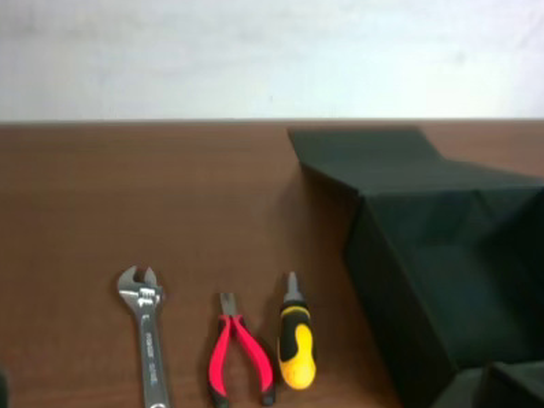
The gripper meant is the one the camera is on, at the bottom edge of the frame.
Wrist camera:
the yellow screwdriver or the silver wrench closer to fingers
yellow screwdriver
